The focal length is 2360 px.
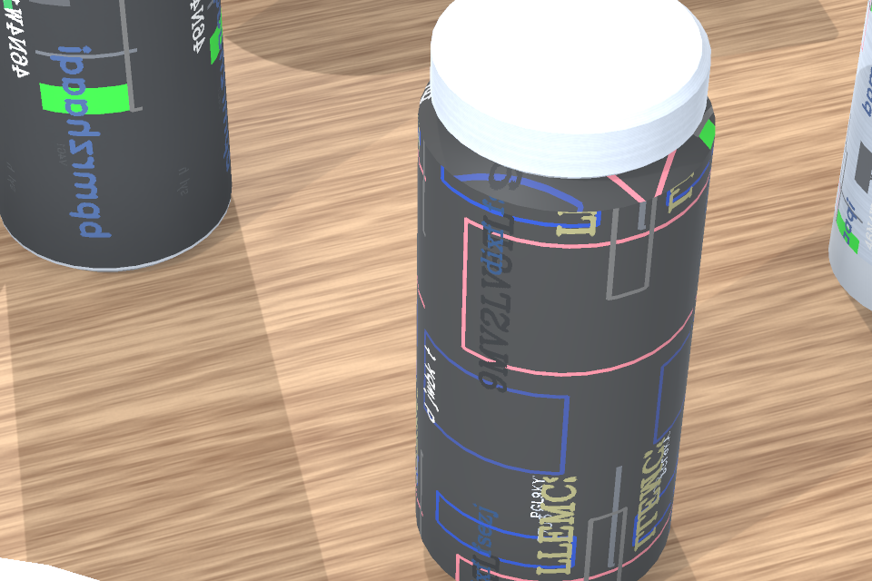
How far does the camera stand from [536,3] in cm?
49.4

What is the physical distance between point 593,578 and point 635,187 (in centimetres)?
11.6

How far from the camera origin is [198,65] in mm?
620

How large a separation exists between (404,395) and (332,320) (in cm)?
3.5

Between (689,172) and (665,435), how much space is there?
3.05 inches

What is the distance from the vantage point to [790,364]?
62.9 centimetres

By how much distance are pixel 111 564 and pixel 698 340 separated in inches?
6.70

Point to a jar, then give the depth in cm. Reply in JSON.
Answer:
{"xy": [557, 282], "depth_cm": 48.8}

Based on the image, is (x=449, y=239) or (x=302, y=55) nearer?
(x=449, y=239)

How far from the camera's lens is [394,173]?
686mm

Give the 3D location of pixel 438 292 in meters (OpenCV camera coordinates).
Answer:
(0.000, 0.000, 0.510)

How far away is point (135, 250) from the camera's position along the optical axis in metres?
0.644

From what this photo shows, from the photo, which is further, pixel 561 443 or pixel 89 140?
pixel 89 140

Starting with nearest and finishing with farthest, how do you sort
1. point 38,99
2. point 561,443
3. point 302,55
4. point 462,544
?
point 561,443 < point 462,544 < point 38,99 < point 302,55

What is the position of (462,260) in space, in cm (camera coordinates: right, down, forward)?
(0.6, -0.6, 49.5)

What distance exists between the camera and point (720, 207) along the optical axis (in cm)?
67.6

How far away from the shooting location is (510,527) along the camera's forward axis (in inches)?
21.29

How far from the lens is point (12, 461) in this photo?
59.9 centimetres
